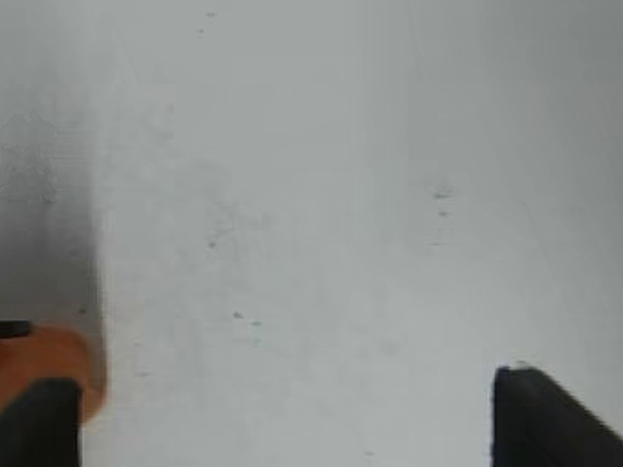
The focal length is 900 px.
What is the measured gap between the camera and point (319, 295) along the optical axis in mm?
408

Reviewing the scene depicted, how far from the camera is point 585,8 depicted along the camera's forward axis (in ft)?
1.262

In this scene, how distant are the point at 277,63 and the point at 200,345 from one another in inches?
5.34

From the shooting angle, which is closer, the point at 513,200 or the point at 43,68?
the point at 513,200

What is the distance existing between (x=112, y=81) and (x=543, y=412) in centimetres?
36.0

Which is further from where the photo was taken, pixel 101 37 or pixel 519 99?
pixel 101 37

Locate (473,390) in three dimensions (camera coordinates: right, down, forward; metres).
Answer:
(0.071, 0.069, 0.393)

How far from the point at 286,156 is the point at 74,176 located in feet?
0.348

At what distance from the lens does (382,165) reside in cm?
40.2

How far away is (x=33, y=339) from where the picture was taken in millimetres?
386

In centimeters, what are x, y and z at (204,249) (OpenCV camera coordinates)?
(-5.0, 0.8, 42.0)

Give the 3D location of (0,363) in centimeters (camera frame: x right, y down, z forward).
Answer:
(-12.4, 5.2, 35.6)

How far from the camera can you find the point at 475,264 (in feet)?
1.291

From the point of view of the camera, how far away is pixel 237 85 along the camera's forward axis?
41.7 centimetres

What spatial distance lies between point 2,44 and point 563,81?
0.265 meters

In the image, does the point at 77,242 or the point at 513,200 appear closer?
the point at 513,200

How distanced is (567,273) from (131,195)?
203 millimetres

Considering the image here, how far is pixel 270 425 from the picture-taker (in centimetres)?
41.3

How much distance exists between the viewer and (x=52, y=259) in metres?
0.437

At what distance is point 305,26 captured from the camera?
0.410 m

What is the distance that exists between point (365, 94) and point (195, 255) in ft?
0.356
